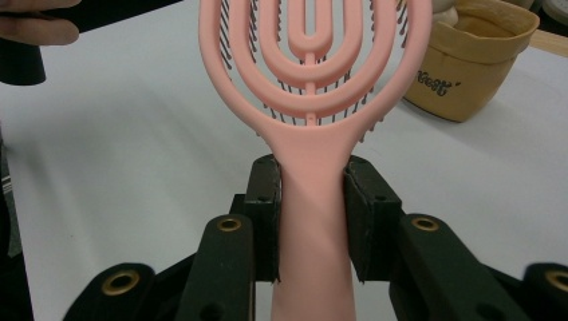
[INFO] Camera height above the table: 7 in
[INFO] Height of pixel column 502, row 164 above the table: 0 in
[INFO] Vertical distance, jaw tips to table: 4 in
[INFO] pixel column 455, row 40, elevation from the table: 3 in
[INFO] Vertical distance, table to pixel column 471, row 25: 2 in
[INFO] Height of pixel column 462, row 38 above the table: 3 in
